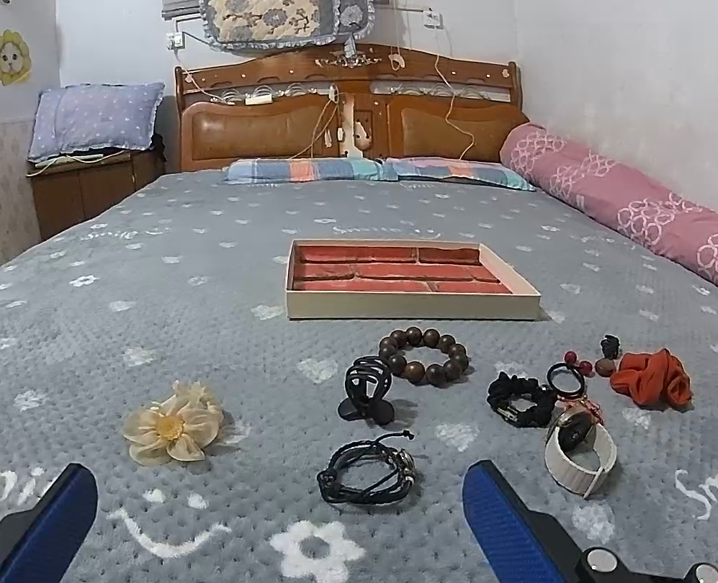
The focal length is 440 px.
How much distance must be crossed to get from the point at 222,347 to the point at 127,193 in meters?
1.723

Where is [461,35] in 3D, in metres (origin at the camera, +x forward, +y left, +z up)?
(2.092, -0.611, 1.385)

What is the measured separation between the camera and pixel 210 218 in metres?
1.077

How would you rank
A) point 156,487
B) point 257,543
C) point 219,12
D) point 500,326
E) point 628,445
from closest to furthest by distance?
point 257,543 → point 156,487 → point 628,445 → point 500,326 → point 219,12

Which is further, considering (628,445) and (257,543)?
(628,445)

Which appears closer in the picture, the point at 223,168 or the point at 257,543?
the point at 257,543

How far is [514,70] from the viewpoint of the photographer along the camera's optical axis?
2.153 m

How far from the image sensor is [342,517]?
0.822 ft

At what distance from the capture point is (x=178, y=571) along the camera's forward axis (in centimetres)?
19.7

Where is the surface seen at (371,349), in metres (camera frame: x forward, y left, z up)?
(0.472, -0.014, -0.061)

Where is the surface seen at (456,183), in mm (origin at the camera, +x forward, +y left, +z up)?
(1801, -417, 453)

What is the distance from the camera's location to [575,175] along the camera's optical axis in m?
1.513

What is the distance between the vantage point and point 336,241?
29.49 inches

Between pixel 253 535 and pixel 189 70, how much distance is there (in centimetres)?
236.7

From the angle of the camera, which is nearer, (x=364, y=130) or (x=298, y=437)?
(x=298, y=437)

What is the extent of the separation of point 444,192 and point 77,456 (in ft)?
4.803

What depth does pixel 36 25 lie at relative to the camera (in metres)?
1.603

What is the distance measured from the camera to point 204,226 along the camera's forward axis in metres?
1.000

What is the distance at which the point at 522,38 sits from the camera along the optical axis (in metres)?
2.036

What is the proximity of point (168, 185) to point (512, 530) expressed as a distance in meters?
1.801

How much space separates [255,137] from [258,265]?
1.506m

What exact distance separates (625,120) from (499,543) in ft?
5.785

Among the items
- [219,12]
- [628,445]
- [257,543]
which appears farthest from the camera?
[219,12]
